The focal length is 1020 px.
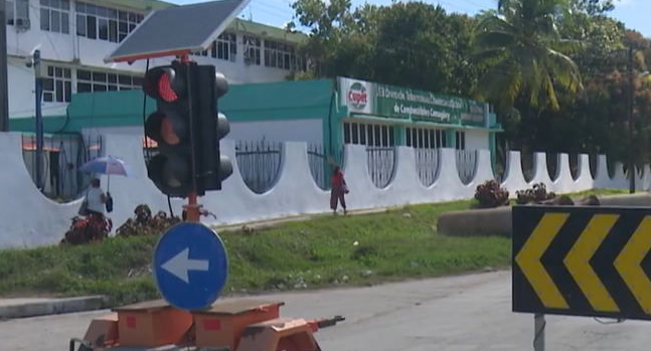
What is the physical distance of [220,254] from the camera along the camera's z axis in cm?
694

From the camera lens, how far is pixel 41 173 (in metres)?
26.8

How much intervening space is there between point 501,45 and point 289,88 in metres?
15.9

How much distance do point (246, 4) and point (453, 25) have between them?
4855 centimetres

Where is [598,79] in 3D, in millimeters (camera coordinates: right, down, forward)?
(15412, -5403, 57690)

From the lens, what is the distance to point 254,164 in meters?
28.8

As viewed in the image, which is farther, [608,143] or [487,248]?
[608,143]

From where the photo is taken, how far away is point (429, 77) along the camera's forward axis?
171 feet

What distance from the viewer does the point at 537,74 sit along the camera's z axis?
47.1 m

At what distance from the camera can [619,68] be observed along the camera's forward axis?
2310 inches

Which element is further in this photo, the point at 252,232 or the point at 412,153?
the point at 412,153

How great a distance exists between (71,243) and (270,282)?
3.80 meters

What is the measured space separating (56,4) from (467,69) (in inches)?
822

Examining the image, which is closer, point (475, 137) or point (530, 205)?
point (530, 205)

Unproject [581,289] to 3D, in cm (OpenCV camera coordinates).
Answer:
(155, 69, 621)

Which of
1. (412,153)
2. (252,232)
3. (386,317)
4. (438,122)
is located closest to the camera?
(386,317)

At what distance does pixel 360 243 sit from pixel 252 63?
128 feet

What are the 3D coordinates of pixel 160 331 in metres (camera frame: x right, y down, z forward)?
(-1.18, 1.11, 7.32)

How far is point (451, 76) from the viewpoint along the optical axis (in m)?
52.4

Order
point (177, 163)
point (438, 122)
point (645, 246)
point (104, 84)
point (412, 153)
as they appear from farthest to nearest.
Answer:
point (104, 84)
point (438, 122)
point (412, 153)
point (177, 163)
point (645, 246)

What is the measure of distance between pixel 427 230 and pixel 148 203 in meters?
8.05

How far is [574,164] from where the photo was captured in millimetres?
53403

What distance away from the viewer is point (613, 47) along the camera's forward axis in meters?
60.9
